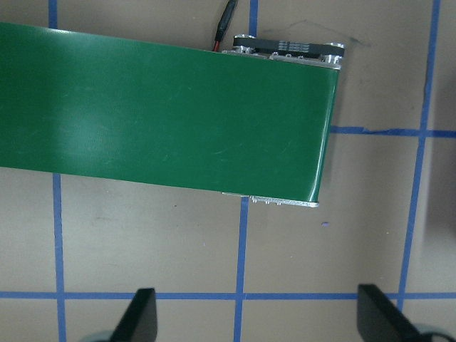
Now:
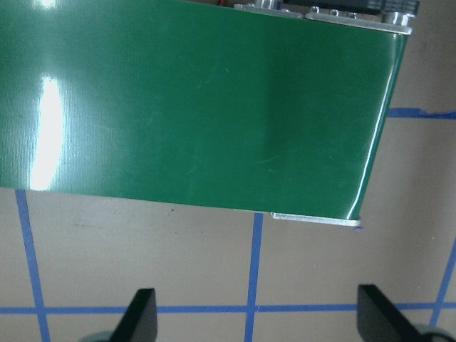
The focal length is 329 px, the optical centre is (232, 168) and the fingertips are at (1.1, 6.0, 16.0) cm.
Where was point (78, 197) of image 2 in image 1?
[100, 193]
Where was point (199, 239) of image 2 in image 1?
[196, 231]
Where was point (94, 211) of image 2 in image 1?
[113, 207]
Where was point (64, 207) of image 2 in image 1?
[90, 203]
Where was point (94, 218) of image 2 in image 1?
[112, 212]
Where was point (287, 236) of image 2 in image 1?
[267, 229]
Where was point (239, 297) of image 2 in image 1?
[229, 285]
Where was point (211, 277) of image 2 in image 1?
[205, 266]
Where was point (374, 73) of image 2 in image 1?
[318, 95]
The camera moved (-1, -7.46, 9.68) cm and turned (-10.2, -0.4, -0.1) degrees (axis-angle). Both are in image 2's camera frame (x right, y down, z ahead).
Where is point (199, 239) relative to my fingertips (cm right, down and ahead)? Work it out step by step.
Same point in image 1: (196, 231)
Lens distortion: small
Corrected for the turn = (196, 231) rotated by (10.2, 0.4, 0.1) degrees = (199, 172)
Parallax in y = 172 − 239 = -67 px
Pixels from centre = 172 − 168 = 4 px
Depth = (focal length × move down − pixels from centre × move ahead) ÷ parallax = (329 × (-7.46) − 4 × 9.68) ÷ (-67) = (-2454.34 − 38.72) ÷ (-67) = -2493.06 ÷ (-67) = 37.2 cm
Right of the camera = (x − centre x) × depth ÷ focal length = (199 − 232) × 37.2 ÷ 329 = -3.7 cm
Down from the camera = (y − centre y) × depth ÷ focal length = (239 − 168) × 37.2 ÷ 329 = 8.0 cm
From the fingertips = (right, down, depth) − fingertips = (-3.7, 8.0, 37.2) − (1.1, 6.0, 16.0) = (-4.8, 2.0, 21.2) cm
Would closing now pinch that exact spot? no
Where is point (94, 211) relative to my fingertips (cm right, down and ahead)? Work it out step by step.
Same point in image 1: (113, 207)
Lens distortion: small
Corrected for the turn = (113, 207) rotated by (10.2, 0.4, 0.1) degrees = (116, 148)
Parallax in y = 148 − 211 = -63 px
Pixels from centre = 148 − 168 = -20 px
Depth = (focal length × move down − pixels from centre × move ahead) ÷ parallax = (329 × (-7.46) − (-20) × 9.68) ÷ (-63) = (-2454.34 − (-193.6)) ÷ (-63) = -2260.74 ÷ (-63) = 35.9 cm
Right of the camera = (x − centre x) × depth ÷ focal length = (94 − 232) × 35.9 ÷ 329 = -15.1 cm
Down from the camera = (y − centre y) × depth ÷ focal length = (211 − 168) × 35.9 ÷ 329 = 4.7 cm
From the fingertips = (right, down, depth) − fingertips = (-15.1, 4.7, 35.9) − (1.1, 6.0, 16.0) = (-16.2, -1.3, 19.9) cm
Would closing now pinch that exact spot? no
